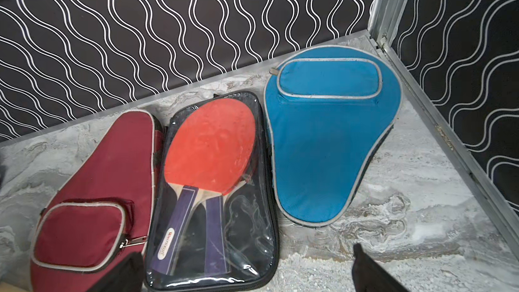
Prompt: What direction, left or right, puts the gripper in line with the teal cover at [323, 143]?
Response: Right, judging by the image.

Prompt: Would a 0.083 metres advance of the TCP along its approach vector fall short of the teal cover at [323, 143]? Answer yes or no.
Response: Yes

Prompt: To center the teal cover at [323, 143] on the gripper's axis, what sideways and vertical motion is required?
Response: You'd move 0.092 metres right and 0.034 metres down.

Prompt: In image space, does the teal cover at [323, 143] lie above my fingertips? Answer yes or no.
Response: Yes.

